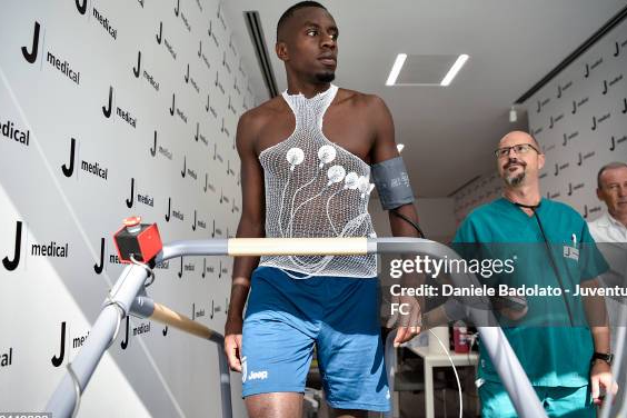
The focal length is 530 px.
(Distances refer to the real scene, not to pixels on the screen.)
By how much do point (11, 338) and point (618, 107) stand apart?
14.5 ft

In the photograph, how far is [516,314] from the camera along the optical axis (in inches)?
53.1

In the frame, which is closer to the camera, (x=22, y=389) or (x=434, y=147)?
(x=22, y=389)

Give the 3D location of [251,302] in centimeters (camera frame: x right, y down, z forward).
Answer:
(-15, 22, 125)

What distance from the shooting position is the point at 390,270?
47.1 inches

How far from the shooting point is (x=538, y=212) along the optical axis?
74.7 inches

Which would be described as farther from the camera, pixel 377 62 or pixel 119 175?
pixel 377 62

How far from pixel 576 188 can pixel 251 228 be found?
4.31m

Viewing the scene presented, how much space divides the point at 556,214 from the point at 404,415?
3.19m

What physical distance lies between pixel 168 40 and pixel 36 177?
1.32m

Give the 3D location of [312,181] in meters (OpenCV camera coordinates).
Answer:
(0.00, -0.07, 1.32)

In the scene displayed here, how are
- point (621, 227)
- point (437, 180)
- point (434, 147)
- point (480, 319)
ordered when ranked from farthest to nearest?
point (437, 180) → point (434, 147) → point (621, 227) → point (480, 319)

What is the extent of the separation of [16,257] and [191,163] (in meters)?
1.59

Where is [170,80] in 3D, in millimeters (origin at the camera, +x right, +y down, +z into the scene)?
(-648, -582, 2401)

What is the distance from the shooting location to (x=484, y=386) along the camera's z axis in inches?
70.4

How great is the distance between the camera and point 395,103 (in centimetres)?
574

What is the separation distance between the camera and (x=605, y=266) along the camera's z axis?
181cm

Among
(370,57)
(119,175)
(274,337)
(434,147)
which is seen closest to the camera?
(274,337)

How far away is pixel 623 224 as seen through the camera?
298 cm

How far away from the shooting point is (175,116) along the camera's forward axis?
96.4 inches

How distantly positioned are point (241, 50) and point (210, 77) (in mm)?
1182

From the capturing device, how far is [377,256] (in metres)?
1.32

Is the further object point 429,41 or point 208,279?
point 429,41
